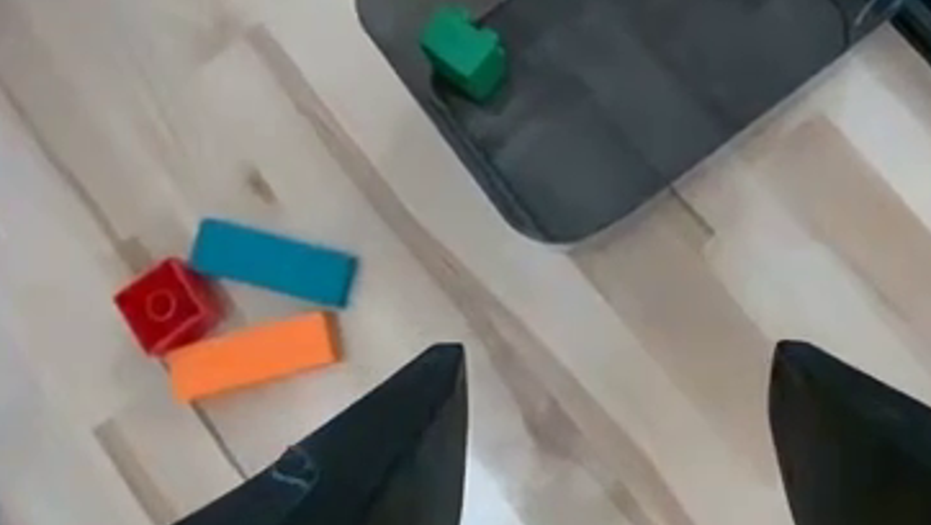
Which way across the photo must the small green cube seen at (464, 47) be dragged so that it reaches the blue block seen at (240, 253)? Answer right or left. left
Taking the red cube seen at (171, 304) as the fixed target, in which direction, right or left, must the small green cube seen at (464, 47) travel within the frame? left
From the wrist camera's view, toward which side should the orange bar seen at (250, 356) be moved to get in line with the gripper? right
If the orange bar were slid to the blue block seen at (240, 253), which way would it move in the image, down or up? up
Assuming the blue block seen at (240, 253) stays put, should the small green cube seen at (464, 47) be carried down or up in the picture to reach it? down
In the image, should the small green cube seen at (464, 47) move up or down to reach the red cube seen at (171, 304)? down
